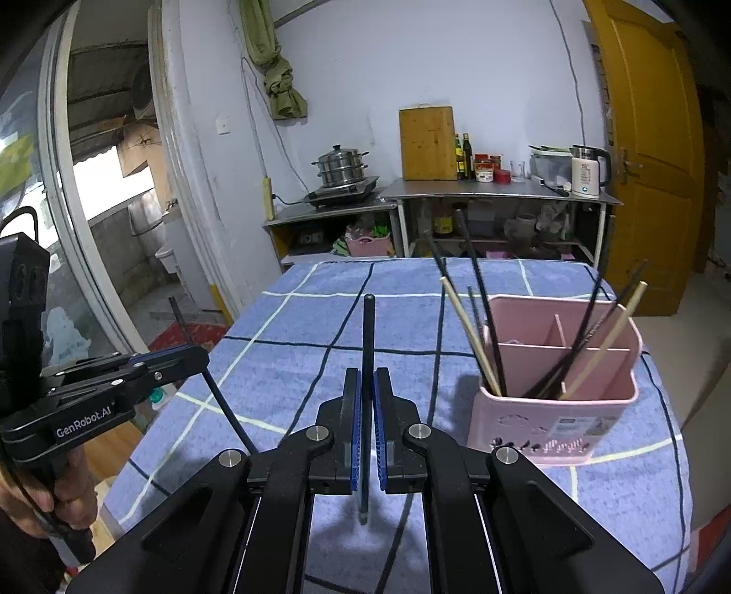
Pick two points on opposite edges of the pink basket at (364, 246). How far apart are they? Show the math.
True span ~ 21.4 cm
Edge pixels: (348, 249), (391, 244)
Apparent span = sqrt((391 - 348)**2 + (249 - 244)**2) = 43 px
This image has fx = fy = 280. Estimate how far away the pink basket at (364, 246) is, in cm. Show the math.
Depth = focal length * true span / apparent span = 280 * 21.4 / 43 = 139.3 cm
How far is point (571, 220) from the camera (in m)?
1.23
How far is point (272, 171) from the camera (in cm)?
141.8
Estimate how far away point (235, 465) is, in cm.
6.3
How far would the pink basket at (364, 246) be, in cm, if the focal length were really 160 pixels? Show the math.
Depth = focal length * true span / apparent span = 160 * 21.4 / 43 = 79.6 cm
